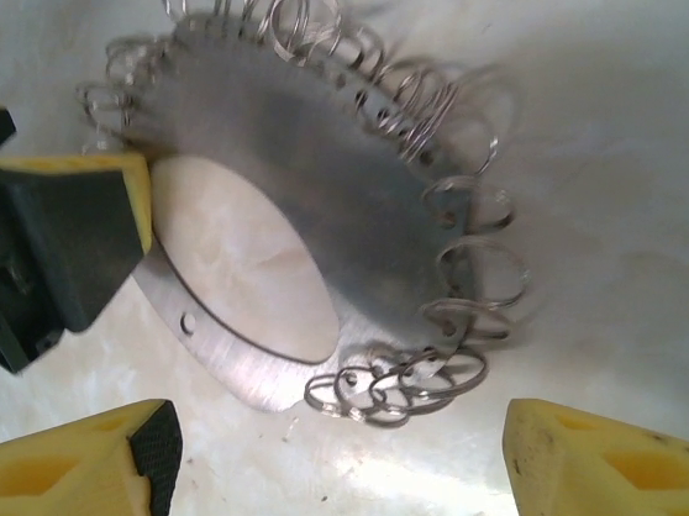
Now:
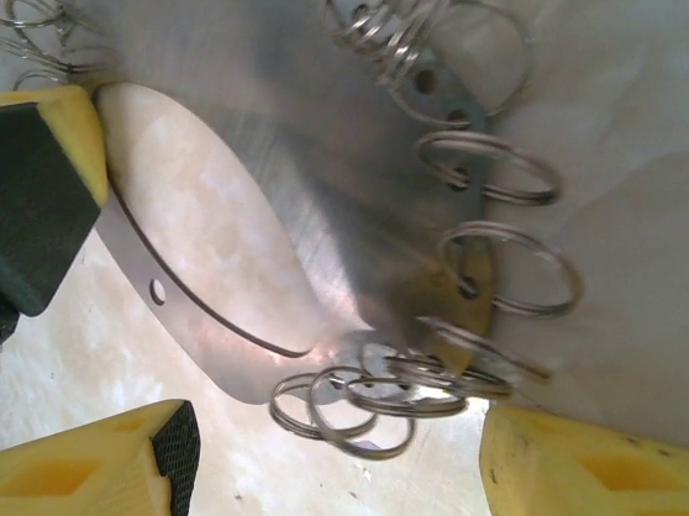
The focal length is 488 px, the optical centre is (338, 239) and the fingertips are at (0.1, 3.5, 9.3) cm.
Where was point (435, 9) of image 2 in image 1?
[439, 115]
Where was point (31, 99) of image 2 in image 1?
[115, 160]
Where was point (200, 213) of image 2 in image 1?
[232, 256]
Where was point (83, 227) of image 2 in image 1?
[129, 265]
